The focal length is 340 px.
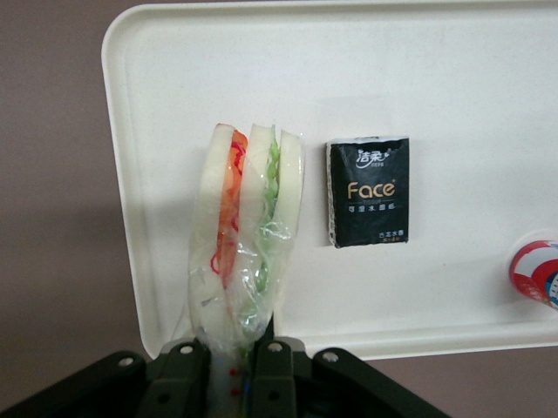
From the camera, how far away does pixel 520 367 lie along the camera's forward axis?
0.974ft

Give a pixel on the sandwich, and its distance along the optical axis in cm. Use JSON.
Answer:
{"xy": [248, 235], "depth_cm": 14.4}

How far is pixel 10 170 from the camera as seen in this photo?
24.4cm

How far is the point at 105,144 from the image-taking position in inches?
9.59

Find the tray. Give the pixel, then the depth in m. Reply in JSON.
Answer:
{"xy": [436, 52], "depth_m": 0.240}

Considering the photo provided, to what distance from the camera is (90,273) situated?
263mm

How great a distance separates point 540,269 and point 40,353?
39.9cm

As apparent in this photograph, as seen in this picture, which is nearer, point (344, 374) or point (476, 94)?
point (344, 374)

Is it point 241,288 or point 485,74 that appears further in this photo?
point 485,74

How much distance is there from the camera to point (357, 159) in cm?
22.9

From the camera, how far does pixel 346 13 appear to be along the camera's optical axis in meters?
0.232

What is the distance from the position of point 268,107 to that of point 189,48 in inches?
2.62

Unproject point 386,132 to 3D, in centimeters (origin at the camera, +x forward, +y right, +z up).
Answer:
(25.0, 7.8, 6.0)

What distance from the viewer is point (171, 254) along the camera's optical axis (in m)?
0.262

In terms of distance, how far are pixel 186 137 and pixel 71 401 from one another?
18.7cm

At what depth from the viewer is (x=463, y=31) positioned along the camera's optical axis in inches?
9.36

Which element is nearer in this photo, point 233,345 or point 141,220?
point 233,345

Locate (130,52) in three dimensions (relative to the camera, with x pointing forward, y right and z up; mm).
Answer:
(230, -103, 110)

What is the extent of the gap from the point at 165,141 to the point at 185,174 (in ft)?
0.090
